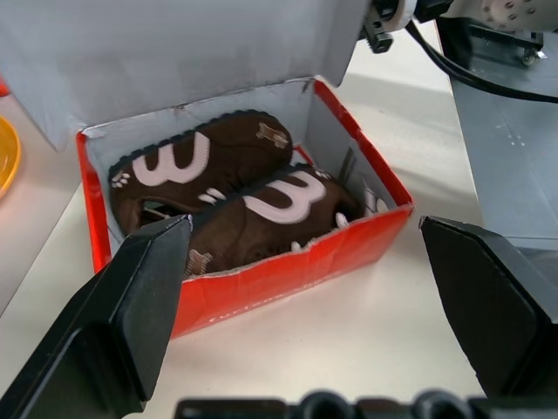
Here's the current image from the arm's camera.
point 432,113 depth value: 40 centimetres
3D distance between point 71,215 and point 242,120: 17 centimetres
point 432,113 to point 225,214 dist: 30 centimetres
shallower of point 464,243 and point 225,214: Point 464,243
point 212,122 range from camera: 28 centimetres
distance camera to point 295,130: 33 centimetres
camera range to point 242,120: 29 centimetres
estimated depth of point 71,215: 30 centimetres
